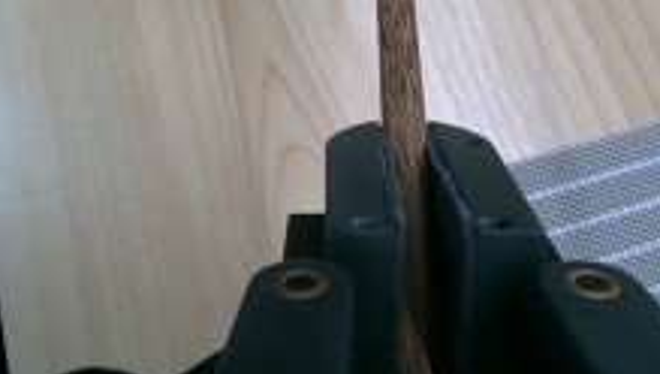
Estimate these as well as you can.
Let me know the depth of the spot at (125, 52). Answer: I'd estimate 22.3cm.
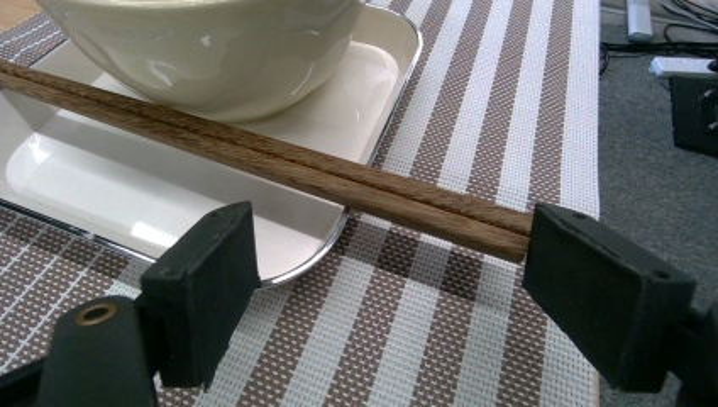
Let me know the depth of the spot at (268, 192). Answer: I'd estimate 14.0cm.
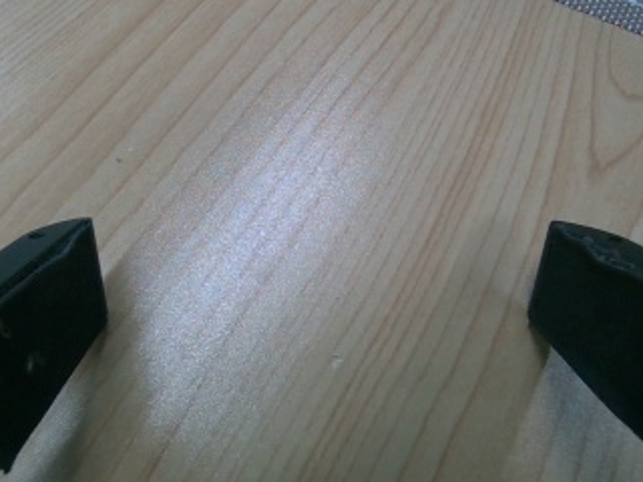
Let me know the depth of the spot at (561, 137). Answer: I'd estimate 12.2cm.
